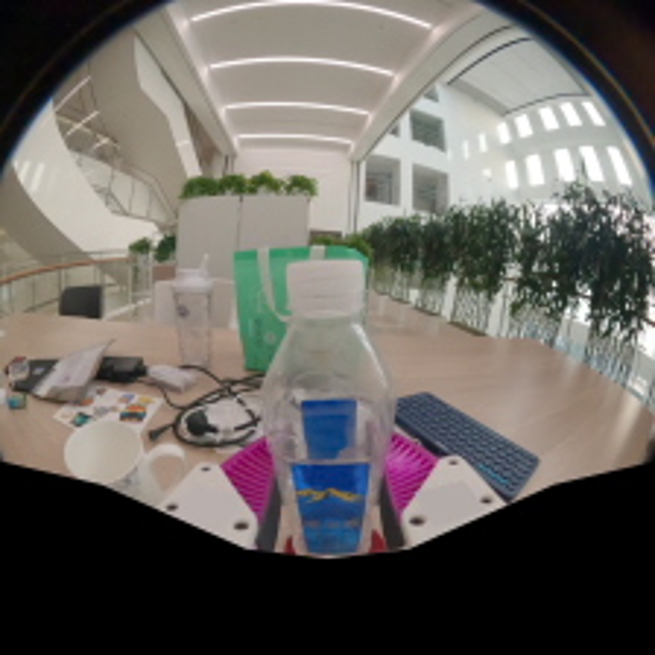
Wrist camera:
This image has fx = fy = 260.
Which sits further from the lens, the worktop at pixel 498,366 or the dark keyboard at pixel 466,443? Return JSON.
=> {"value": "worktop"}
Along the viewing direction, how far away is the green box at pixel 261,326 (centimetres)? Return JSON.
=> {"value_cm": 47.6}
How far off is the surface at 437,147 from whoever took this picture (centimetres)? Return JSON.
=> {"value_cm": 501.9}
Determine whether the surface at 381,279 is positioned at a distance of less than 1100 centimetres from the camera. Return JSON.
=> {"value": true}
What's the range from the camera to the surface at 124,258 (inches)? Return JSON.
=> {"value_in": 127.8}
